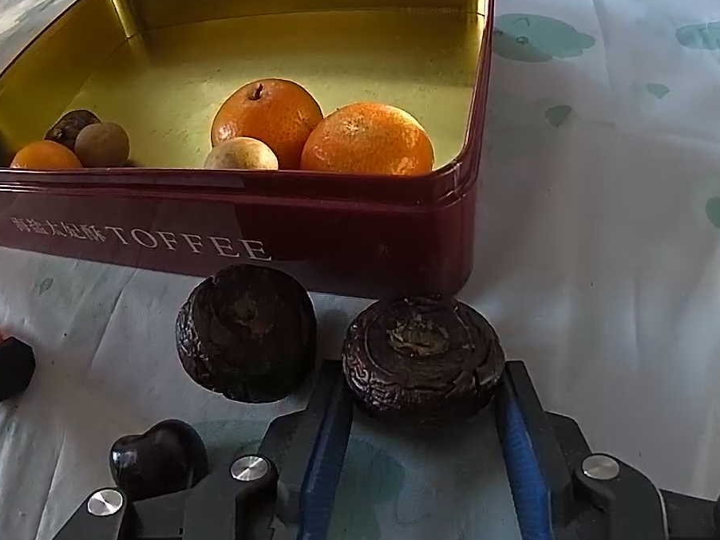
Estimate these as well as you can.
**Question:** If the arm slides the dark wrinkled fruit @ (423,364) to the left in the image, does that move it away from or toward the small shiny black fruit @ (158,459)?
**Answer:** Toward

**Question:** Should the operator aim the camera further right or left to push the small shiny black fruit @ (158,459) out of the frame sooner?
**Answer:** Right

